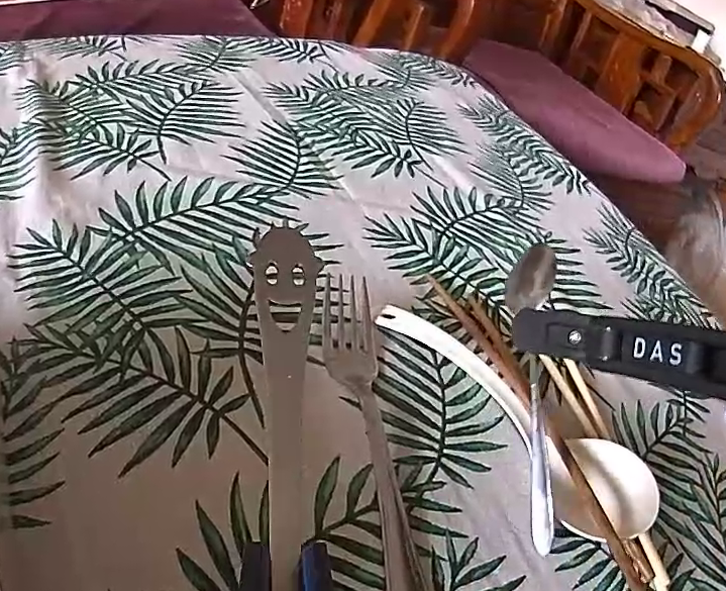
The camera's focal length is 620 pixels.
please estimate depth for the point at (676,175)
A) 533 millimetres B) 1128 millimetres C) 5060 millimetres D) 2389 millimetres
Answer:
B)
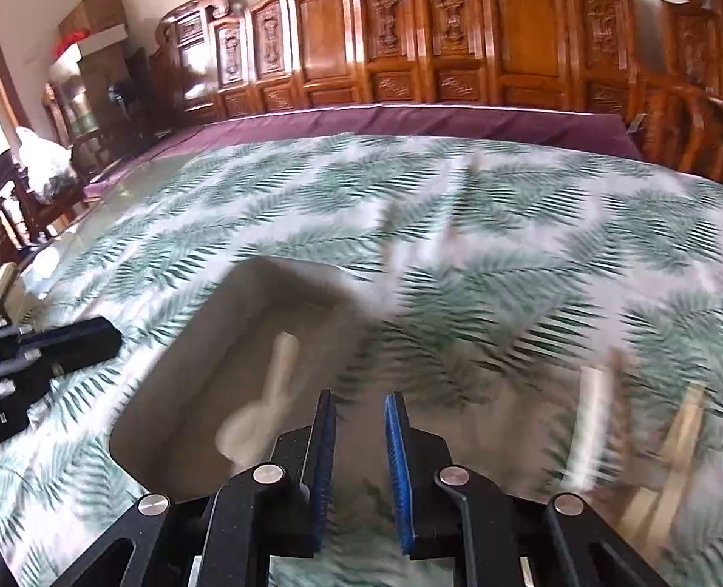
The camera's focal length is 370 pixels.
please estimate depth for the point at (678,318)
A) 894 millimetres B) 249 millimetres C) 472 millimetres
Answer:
B)
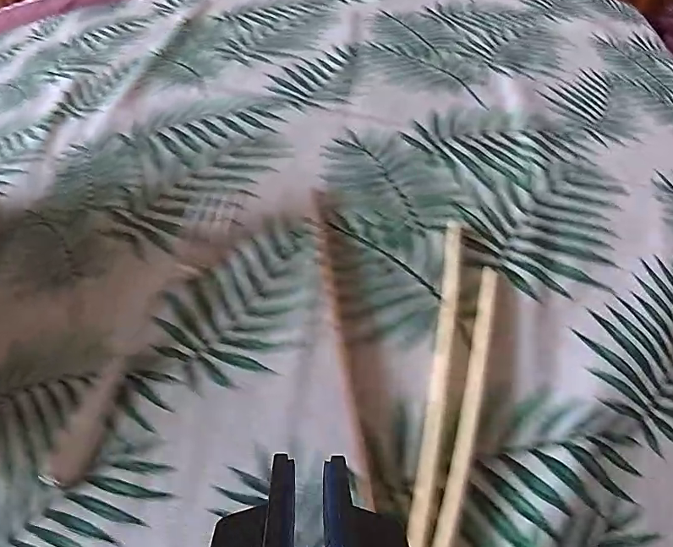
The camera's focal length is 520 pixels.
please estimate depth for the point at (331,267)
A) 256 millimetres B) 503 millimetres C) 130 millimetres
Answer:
A)
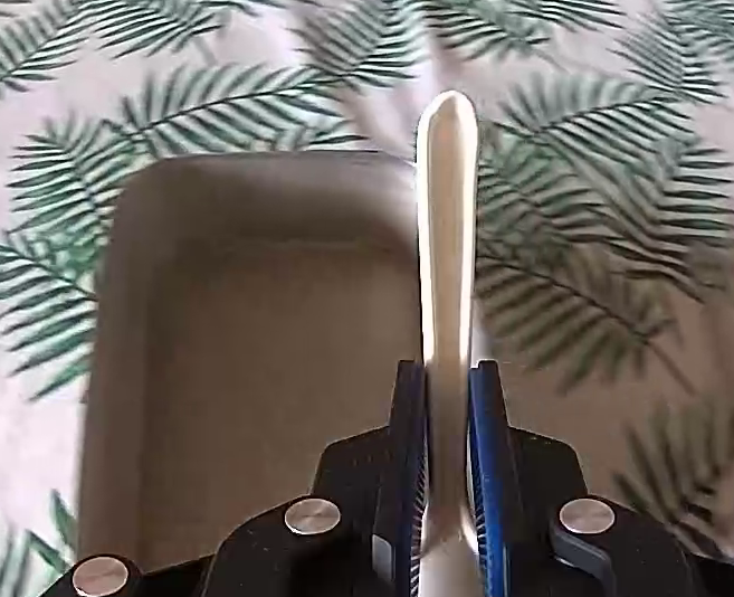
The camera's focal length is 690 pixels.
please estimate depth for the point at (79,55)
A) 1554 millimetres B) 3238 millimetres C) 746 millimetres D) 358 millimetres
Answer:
D)
